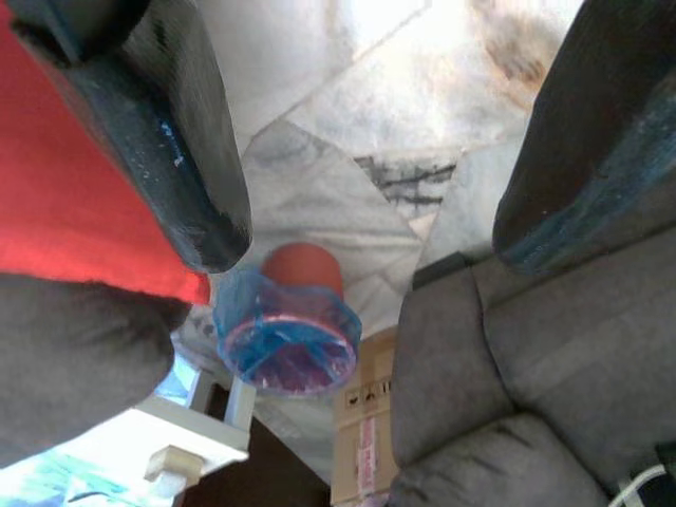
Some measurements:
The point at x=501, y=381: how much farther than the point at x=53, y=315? 32.8 centimetres
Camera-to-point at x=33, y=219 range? 30.0 centimetres
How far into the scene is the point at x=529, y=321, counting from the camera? 69.3 centimetres
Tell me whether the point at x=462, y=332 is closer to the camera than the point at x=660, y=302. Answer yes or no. No
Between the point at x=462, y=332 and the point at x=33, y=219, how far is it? 69.5 centimetres
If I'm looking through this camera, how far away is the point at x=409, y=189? 88.5 centimetres
